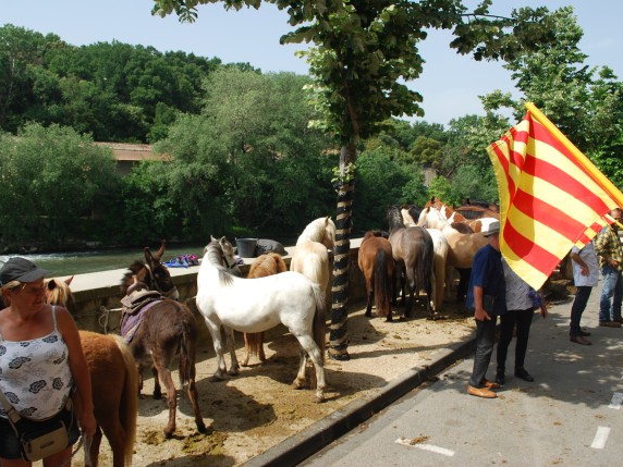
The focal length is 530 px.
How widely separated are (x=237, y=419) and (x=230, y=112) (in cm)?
3615

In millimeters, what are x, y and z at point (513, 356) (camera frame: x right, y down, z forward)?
(2803, 1708, 7436)

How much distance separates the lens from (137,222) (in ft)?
125

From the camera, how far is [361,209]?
46.7 metres

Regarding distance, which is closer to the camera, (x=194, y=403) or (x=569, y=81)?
(x=194, y=403)

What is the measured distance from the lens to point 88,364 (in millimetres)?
3611

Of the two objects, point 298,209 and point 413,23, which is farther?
point 298,209

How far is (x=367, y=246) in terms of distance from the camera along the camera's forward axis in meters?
9.57

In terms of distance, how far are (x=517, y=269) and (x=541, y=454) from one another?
2.27 meters

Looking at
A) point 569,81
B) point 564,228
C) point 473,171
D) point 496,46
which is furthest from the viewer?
point 473,171

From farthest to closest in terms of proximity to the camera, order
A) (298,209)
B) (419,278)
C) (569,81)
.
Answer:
(298,209), (569,81), (419,278)

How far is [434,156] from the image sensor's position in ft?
259

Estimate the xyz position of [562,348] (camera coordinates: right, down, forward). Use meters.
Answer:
(3.66, 1.68, 7.82)

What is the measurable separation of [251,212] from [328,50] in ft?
117

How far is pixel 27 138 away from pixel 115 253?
30.9 feet

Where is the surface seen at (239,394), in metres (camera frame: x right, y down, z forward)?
(-0.78, 1.73, 5.70)

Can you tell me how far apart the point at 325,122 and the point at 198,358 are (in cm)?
349

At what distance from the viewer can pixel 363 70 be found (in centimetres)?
627

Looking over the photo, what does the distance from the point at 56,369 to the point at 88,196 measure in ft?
119

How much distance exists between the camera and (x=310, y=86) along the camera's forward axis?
688cm

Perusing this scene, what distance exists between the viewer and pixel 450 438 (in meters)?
4.93

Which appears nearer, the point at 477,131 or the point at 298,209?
the point at 477,131

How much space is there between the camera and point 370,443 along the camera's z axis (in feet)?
16.0
